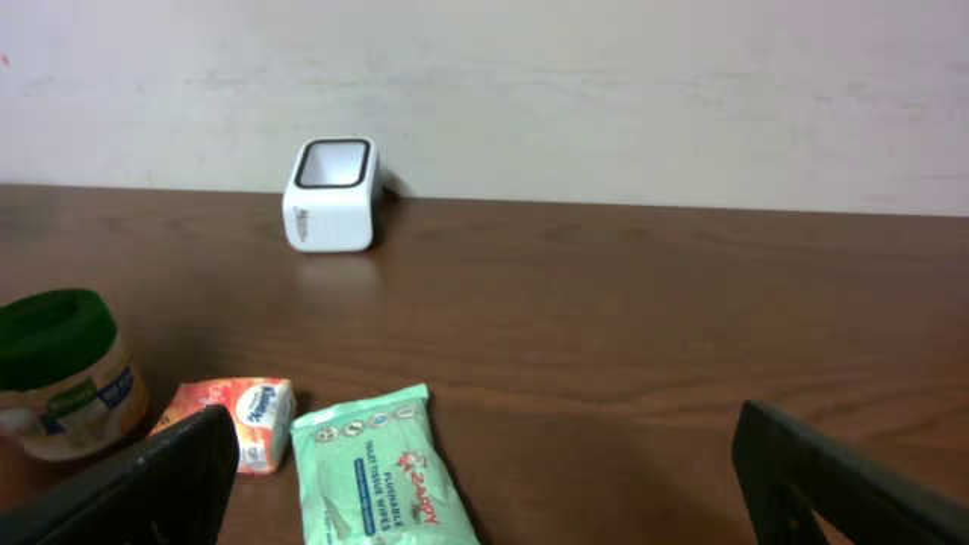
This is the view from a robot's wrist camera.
I need to move sideways to line up with the green-lidded jar, and the move is 227mm to the left.
From the end effector fingertips to the white barcode scanner it is 422mm.
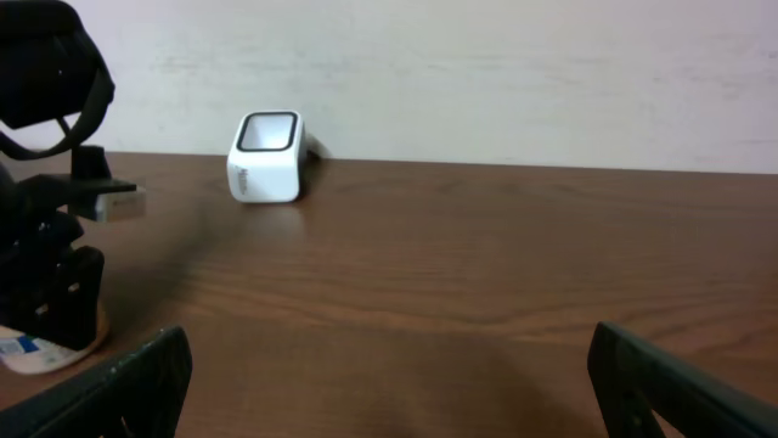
I need to move sideways to line up with the white barcode scanner, and the move is 148mm to the left.
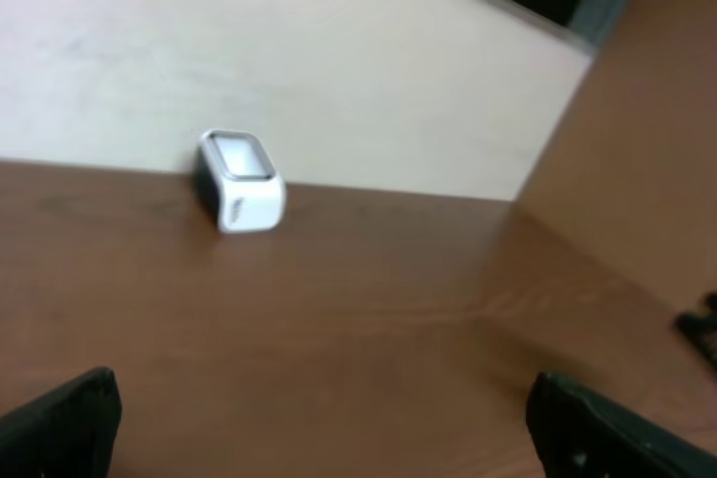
I need to move sideways to line up with the white barcode scanner, and the move is 96mm to the left.
